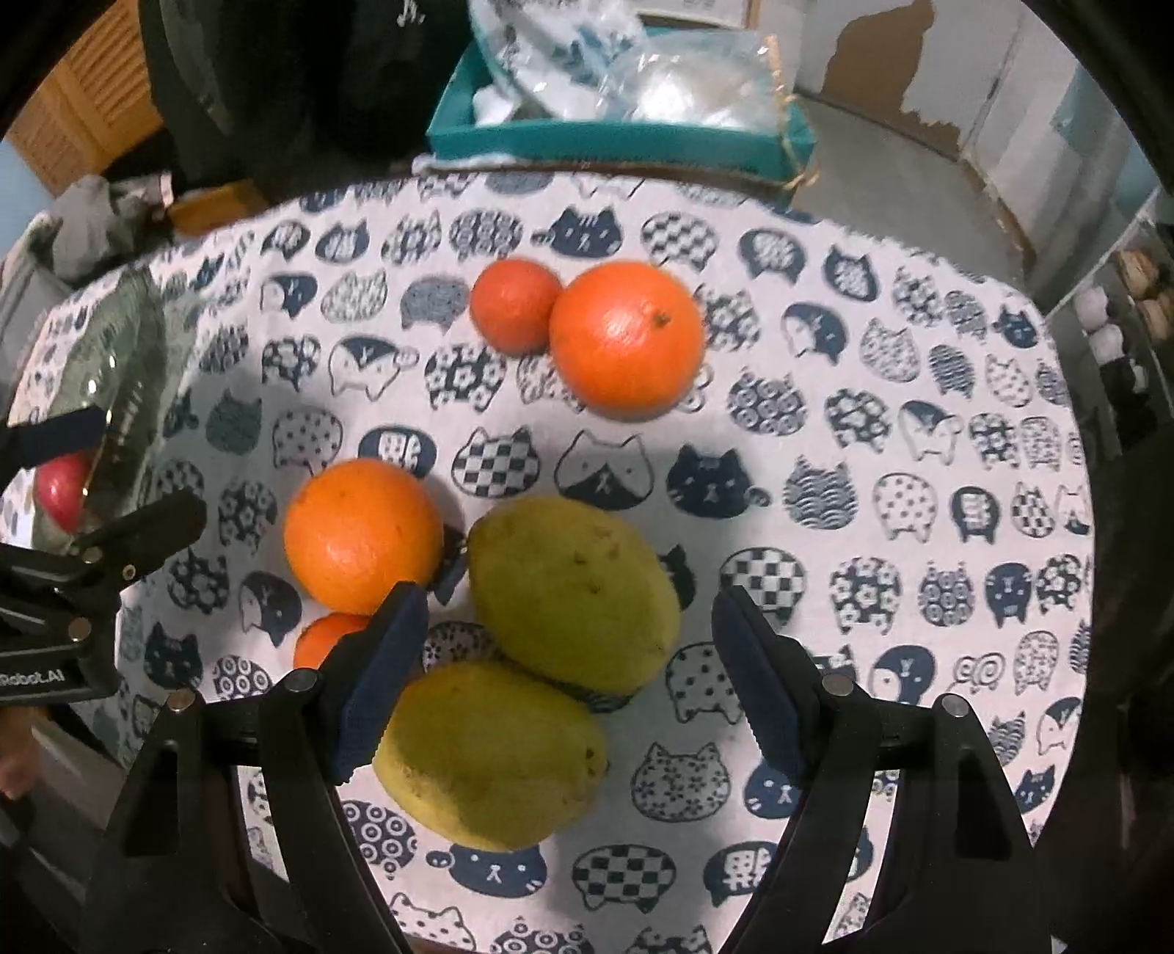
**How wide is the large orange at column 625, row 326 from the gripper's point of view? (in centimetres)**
6.2cm

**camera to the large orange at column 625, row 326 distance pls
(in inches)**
6.3in

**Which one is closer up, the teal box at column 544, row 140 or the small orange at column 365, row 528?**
the small orange

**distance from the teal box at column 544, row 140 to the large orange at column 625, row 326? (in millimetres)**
279mm

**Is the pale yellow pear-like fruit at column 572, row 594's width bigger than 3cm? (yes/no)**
yes

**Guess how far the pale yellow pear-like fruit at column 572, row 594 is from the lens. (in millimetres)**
130mm

